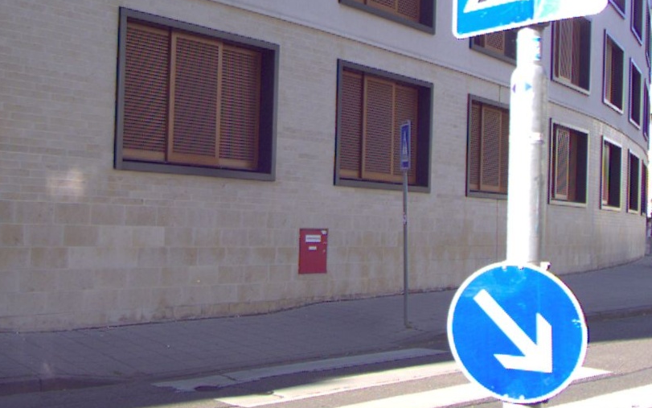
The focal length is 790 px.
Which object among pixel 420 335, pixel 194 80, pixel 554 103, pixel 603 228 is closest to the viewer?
pixel 420 335

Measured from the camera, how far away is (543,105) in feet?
67.9

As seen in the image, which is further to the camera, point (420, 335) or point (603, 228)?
point (603, 228)

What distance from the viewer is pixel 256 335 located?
991 centimetres

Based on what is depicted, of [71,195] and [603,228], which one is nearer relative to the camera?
[71,195]

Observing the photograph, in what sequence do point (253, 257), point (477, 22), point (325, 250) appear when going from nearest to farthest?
point (477, 22) → point (253, 257) → point (325, 250)

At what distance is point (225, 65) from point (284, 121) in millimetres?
1321

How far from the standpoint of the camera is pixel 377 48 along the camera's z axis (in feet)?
48.0

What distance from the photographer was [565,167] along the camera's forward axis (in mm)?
22944

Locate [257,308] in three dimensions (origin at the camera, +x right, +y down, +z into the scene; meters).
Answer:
(-1.08, 1.54, 12.20)

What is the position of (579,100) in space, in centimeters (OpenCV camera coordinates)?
(689, -274, 2305)

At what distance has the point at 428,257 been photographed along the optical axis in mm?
16167

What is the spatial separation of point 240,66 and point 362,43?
285 cm

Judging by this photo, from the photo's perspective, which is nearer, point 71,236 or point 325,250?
point 71,236

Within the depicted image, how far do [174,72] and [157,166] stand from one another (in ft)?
4.60

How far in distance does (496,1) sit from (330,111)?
9788 mm

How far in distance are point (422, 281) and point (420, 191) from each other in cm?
169

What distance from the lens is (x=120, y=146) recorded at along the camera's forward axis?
415 inches

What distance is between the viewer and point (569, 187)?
23337 millimetres

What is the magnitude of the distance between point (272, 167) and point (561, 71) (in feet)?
40.7

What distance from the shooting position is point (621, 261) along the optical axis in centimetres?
2583

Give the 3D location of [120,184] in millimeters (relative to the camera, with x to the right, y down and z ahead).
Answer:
(-2748, -244, 10307)

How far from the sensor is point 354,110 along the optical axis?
14.5 metres
